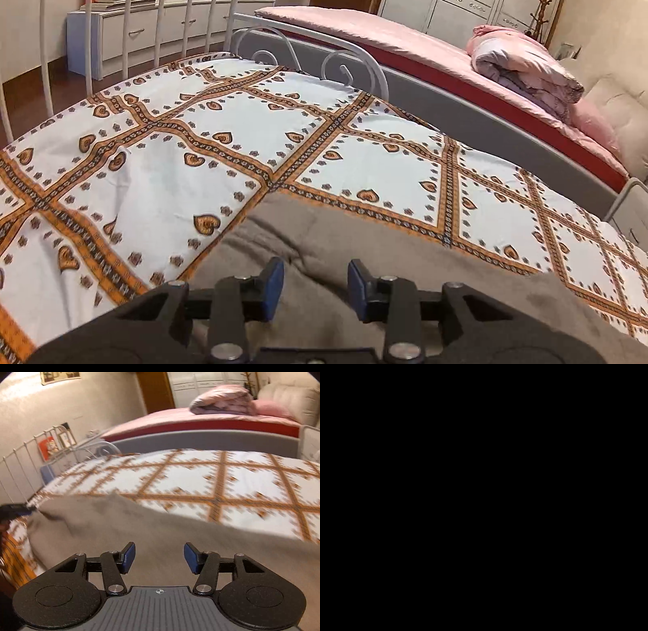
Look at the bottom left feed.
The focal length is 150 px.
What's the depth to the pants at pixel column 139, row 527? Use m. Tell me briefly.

Approximately 0.29 m.

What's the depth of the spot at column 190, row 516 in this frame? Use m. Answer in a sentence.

The depth is 0.29 m.

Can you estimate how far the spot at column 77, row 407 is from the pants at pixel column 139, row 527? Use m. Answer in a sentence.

I'd say 3.12 m.

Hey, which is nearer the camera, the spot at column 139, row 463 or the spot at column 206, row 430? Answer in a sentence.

The spot at column 139, row 463 is the nearer one.

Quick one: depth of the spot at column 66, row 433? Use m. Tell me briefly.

Estimated at 1.98 m.

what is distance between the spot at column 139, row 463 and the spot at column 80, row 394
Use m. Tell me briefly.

Just about 3.01 m.

